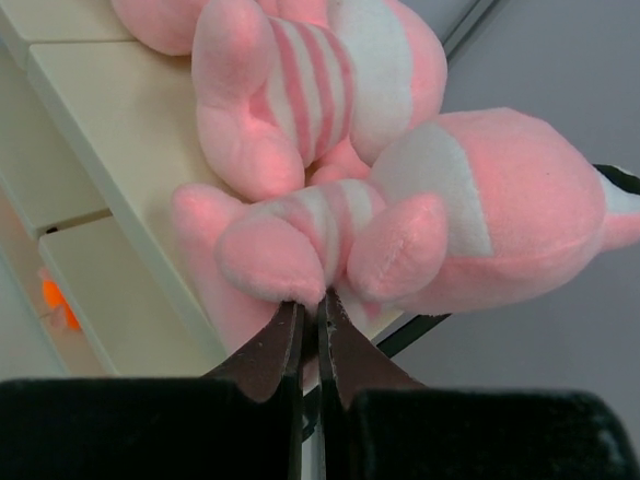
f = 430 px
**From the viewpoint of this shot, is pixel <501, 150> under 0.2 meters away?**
Yes

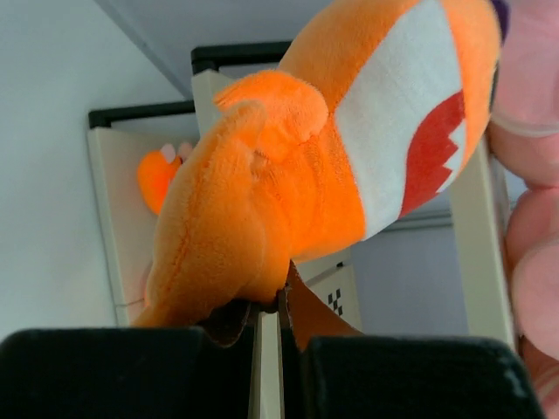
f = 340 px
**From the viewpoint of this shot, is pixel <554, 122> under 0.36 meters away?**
Yes

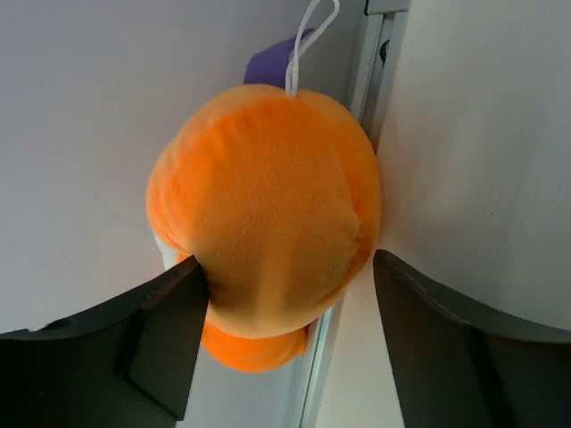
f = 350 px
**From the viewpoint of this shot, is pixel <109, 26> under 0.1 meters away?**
No

